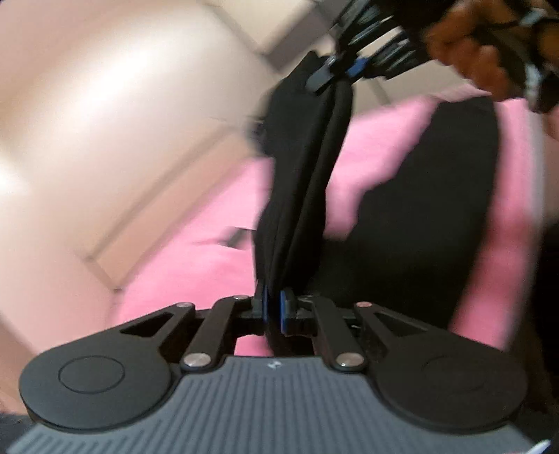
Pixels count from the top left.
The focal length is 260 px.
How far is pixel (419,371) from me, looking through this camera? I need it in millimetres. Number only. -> 51
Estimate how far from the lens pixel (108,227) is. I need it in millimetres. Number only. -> 1615
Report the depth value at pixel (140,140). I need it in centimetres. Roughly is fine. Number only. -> 171
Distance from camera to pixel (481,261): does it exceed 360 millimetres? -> no
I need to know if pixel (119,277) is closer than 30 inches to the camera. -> no
